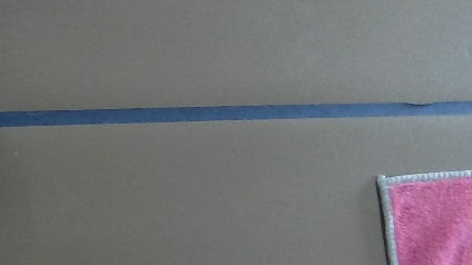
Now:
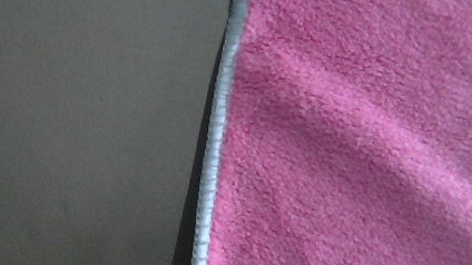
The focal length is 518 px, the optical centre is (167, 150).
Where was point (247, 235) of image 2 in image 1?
out of view
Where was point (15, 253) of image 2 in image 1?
out of view
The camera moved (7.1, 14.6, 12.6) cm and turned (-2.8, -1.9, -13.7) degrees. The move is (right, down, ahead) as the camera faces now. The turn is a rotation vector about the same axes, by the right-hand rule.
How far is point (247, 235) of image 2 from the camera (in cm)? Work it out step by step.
Same point in image 1: out of view, so can't triangulate
Depth ≈ 17.9 cm
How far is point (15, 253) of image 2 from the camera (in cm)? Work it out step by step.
Same point in image 1: out of view, so can't triangulate
Depth ≈ 16.7 cm
